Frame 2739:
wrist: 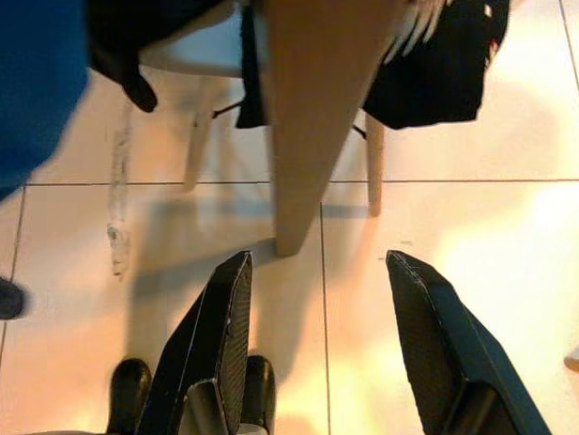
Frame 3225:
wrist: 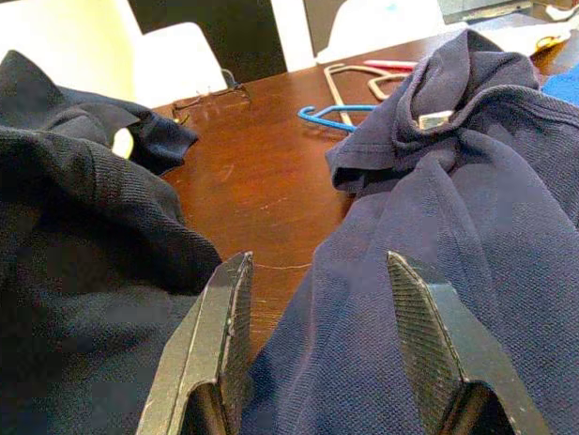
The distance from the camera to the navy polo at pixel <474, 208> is 20.5 cm.
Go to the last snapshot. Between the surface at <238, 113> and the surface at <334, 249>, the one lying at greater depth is the surface at <238, 113>.
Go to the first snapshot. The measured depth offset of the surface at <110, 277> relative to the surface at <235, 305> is 60.7 cm.
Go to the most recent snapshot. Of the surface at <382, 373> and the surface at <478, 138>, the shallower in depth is the surface at <382, 373>.
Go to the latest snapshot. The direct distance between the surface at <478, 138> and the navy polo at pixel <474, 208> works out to 6.0 cm.
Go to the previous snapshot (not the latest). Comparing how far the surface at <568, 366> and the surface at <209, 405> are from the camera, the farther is the surface at <568, 366>.
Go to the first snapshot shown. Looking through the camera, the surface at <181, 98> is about 76.0 cm away.
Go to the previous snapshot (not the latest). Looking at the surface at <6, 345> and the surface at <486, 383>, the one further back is the surface at <6, 345>.
